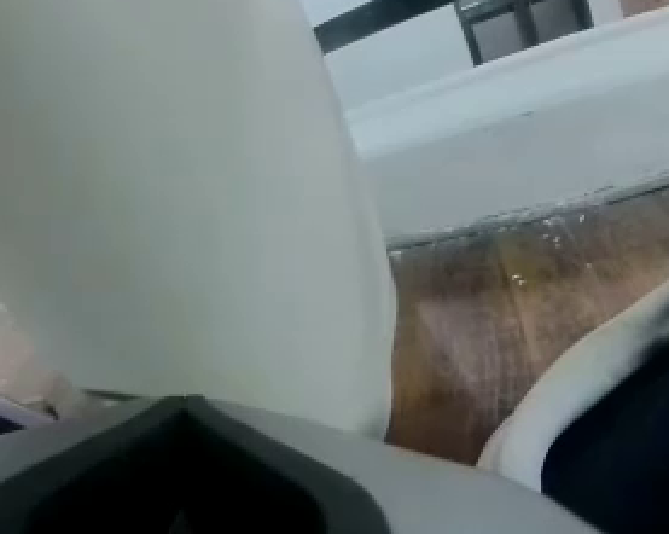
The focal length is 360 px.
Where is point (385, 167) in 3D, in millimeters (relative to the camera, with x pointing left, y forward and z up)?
(-55, 385, 100)

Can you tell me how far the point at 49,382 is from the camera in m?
0.41

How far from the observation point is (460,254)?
1.237 ft

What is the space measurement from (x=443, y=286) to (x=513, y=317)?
0.07 m

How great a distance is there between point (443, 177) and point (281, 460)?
1.137 feet

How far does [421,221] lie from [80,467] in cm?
38.5

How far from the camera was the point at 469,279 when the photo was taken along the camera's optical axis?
0.35 meters

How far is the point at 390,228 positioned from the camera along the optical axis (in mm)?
419

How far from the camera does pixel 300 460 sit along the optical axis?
0.08 meters

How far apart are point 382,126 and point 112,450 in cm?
44.3

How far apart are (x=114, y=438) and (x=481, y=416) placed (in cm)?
22.7

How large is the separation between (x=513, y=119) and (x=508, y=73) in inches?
5.93

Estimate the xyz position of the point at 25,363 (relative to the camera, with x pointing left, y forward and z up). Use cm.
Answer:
(50.2, 47.0, -19.1)

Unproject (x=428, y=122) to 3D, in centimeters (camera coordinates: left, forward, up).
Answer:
(-10.8, 39.5, 15.1)

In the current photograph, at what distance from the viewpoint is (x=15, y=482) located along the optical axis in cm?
5.1

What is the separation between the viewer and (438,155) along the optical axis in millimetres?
368

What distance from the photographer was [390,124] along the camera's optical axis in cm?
44.1

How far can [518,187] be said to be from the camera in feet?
1.21
